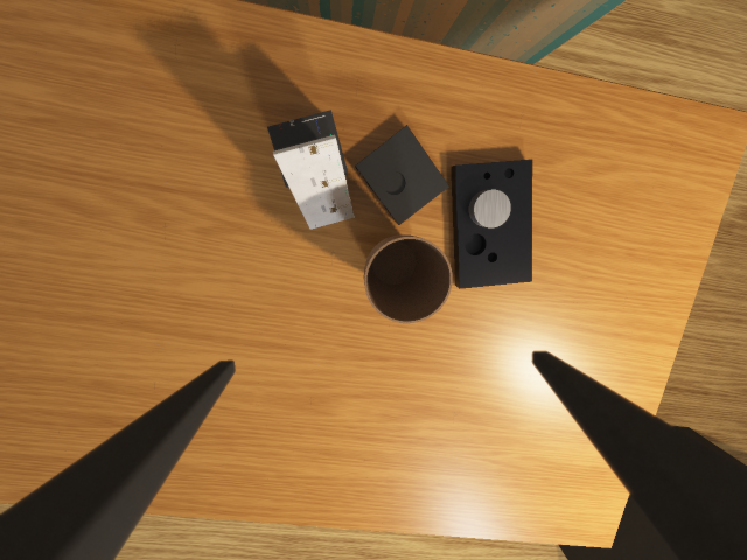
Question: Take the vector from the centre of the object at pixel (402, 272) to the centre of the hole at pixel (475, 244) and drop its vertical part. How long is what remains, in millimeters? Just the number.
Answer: 107

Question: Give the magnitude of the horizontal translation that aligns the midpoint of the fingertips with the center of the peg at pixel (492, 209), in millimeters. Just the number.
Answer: 176

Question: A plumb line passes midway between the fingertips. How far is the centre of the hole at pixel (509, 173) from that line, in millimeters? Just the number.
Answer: 214

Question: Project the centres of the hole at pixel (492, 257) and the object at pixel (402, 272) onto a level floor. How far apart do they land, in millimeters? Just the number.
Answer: 128

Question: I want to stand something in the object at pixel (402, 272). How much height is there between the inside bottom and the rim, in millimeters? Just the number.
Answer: 113

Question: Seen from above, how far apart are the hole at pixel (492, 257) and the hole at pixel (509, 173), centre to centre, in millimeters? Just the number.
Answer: 107

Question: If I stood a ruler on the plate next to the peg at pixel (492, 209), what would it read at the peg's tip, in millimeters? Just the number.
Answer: 20

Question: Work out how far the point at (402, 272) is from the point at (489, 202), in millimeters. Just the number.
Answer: 139

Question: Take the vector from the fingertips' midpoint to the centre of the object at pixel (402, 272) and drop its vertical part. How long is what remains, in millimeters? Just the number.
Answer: 64

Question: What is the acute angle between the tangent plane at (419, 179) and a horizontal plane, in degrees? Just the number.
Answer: 0

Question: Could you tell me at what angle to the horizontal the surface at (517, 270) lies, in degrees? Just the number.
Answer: 0

